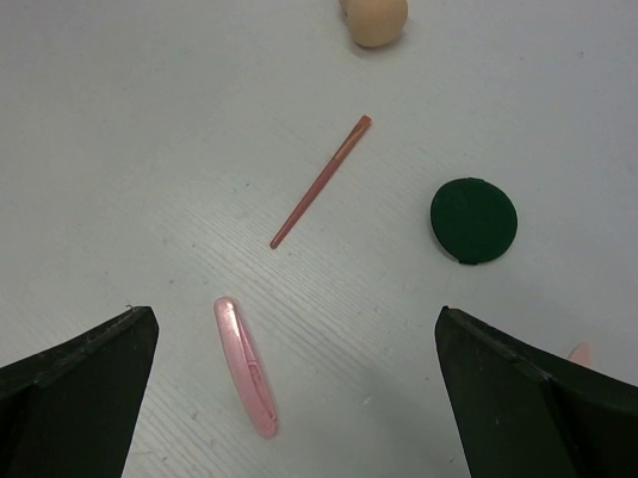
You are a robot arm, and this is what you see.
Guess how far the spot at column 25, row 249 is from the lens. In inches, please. 10.7 in, roughly.
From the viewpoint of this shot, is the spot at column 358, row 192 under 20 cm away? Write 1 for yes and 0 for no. 0
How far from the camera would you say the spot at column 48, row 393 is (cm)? Roughly 8.3 cm.
